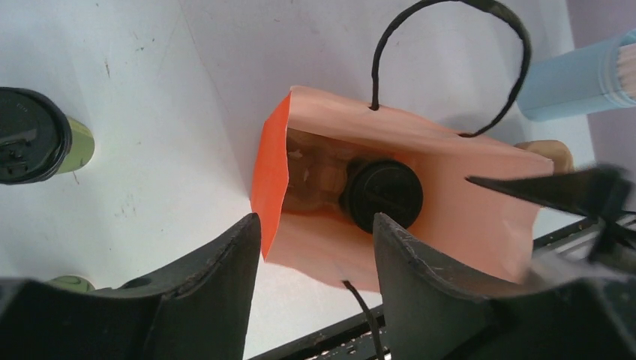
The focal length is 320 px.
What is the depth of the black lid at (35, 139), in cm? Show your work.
Actual span ≈ 8.2 cm
Endpoints: (35, 92), (35, 181)
Span in the image = 181 - 92 = 89 px
Depth = focal length × actual span / span in the image = 320 × 8.2 / 89 = 29.5 cm
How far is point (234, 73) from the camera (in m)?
0.447
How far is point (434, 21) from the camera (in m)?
0.527
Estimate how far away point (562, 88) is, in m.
0.497
